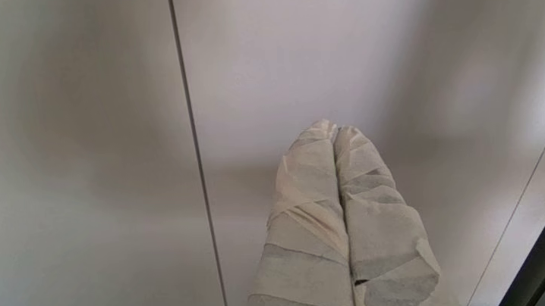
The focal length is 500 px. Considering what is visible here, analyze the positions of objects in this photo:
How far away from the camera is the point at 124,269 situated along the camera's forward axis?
0.808 m

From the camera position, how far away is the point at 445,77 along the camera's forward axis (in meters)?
0.571

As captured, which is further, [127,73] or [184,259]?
[184,259]

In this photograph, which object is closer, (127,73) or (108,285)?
(127,73)

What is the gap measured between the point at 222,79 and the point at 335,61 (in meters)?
0.126

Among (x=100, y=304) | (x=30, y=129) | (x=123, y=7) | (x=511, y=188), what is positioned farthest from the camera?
(x=100, y=304)

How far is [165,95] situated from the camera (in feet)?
1.853

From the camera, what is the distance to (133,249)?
77.1 centimetres

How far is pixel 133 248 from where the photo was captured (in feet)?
2.530

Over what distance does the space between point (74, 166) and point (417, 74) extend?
0.433 metres

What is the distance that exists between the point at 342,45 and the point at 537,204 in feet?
1.487

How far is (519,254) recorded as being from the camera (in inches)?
34.14

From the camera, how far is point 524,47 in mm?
548

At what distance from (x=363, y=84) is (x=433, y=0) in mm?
118

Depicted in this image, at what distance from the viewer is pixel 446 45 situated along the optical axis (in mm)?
540

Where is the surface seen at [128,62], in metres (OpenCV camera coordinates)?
(-0.152, -0.095, 0.533)

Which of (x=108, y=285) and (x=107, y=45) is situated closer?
(x=107, y=45)

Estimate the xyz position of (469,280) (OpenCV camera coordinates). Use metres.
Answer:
(0.367, 0.239, 0.914)

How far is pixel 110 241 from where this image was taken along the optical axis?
755 mm

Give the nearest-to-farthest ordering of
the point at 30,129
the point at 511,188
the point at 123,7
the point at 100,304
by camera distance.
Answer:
1. the point at 123,7
2. the point at 30,129
3. the point at 511,188
4. the point at 100,304

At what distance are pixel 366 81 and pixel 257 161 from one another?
6.98 inches

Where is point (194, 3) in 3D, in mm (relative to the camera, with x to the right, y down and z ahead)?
(-76, -145, 488)

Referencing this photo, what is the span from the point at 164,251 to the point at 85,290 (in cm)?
18.2
